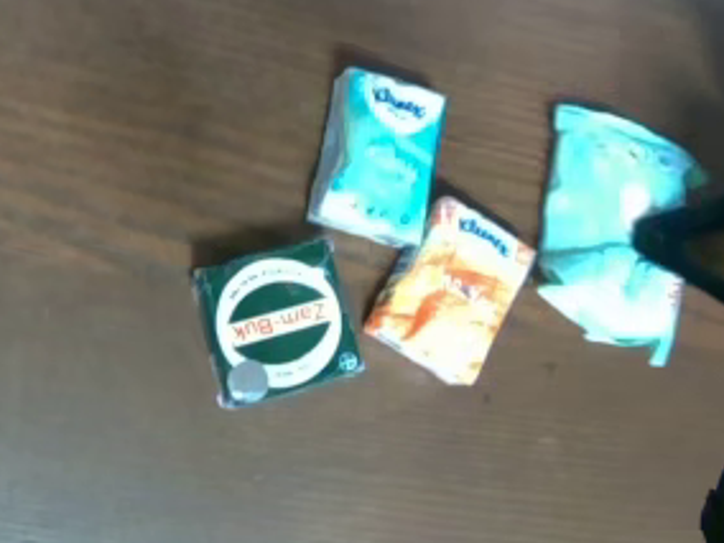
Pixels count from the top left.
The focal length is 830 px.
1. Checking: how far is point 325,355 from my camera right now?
roughly 0.367 metres
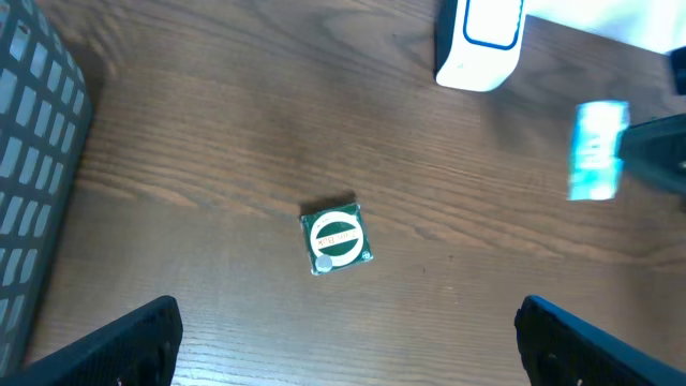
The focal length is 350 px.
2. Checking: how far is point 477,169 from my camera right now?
roughly 0.445 metres
